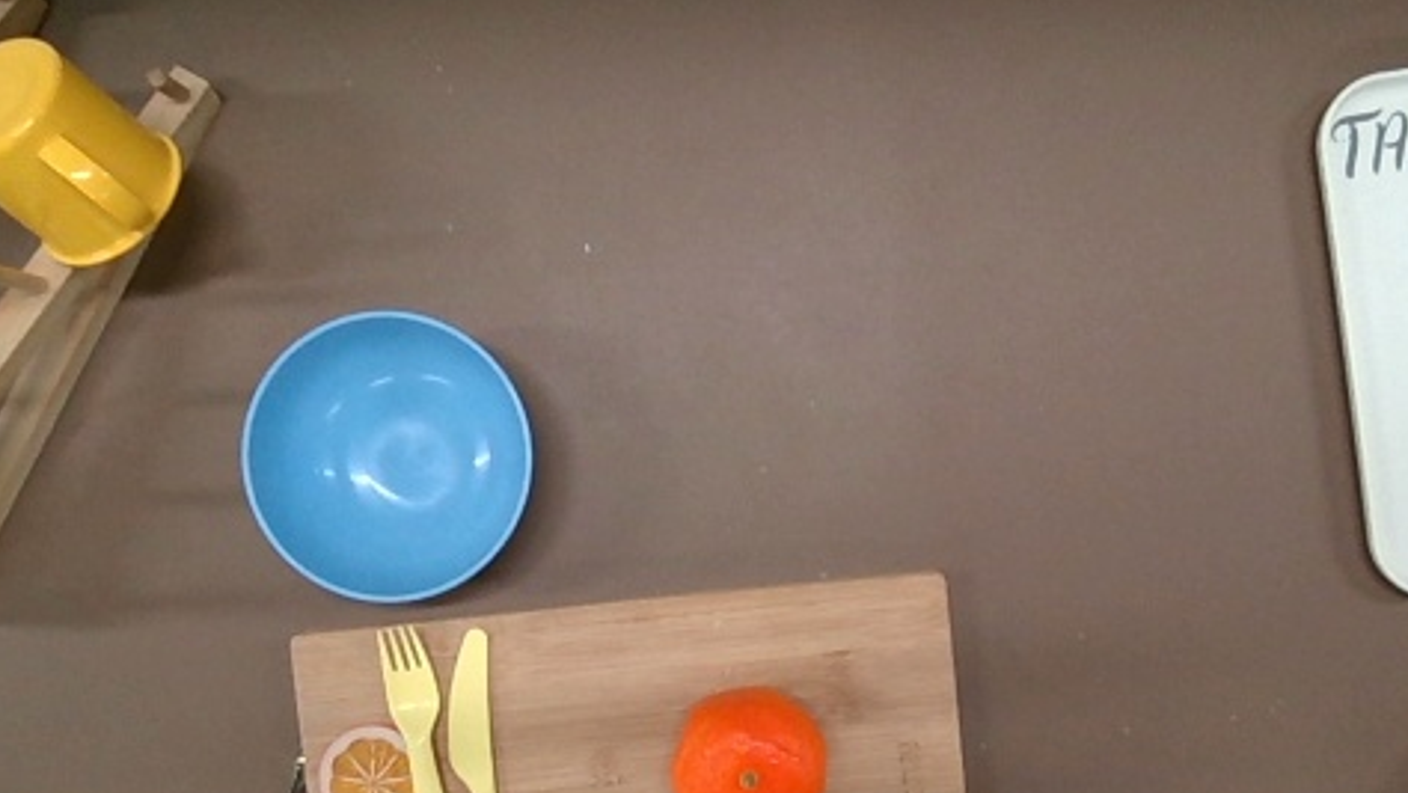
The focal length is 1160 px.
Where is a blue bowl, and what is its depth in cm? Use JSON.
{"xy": [384, 432], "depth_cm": 57.2}
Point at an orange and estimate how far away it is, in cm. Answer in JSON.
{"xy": [753, 755], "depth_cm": 52.0}
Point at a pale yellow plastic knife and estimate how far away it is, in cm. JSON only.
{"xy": [470, 714], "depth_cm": 57.6}
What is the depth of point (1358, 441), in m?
0.585
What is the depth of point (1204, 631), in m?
0.591
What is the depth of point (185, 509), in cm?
58.8
